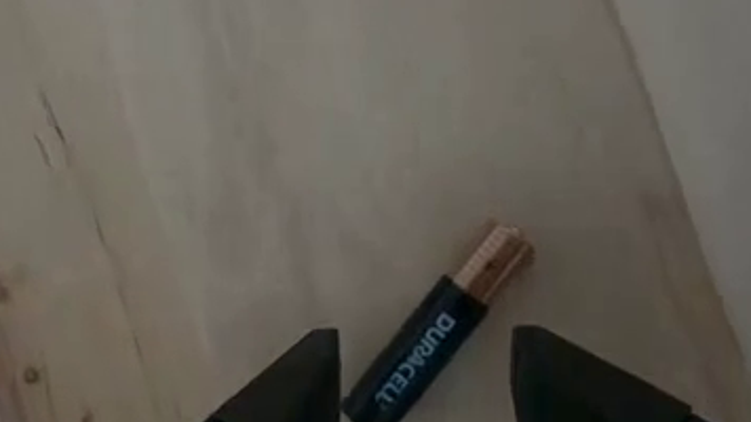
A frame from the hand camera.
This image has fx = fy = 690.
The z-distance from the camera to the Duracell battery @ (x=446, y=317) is 0.120 m.
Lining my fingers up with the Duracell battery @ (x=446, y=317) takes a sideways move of 0.006 m to the right.
